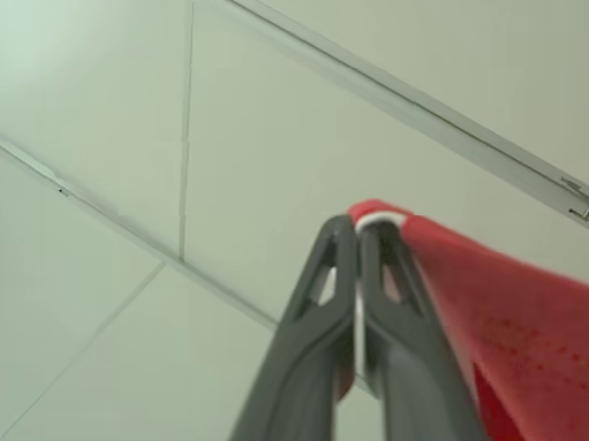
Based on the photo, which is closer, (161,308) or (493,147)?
(493,147)

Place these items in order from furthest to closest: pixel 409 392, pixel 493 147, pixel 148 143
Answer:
pixel 148 143 > pixel 493 147 > pixel 409 392

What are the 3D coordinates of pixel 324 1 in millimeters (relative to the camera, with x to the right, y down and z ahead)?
(44, -317, 807)

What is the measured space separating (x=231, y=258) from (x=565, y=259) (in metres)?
0.77

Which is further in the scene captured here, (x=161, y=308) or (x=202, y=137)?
(x=161, y=308)

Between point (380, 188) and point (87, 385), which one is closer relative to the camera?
point (380, 188)

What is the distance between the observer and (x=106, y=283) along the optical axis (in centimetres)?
145.3

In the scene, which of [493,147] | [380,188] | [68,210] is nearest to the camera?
[493,147]

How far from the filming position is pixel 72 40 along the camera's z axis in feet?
3.75

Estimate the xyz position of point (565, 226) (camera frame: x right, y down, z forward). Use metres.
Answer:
(0.419, 0.010, 0.854)

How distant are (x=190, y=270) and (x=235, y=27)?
0.77 m

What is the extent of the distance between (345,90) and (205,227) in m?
0.59

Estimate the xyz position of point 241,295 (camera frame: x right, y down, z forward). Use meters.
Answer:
(-0.132, 0.191, 1.491)

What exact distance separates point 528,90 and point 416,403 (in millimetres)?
764

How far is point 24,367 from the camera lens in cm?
133.4

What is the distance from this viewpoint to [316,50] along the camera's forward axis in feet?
2.83

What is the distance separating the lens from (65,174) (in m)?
1.54

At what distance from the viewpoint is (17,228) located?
4.872ft

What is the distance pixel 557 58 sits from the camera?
68.8 cm

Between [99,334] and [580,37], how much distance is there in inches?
46.96

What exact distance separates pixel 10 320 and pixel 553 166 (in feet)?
4.00

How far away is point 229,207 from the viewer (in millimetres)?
1251

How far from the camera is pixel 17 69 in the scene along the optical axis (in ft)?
4.32
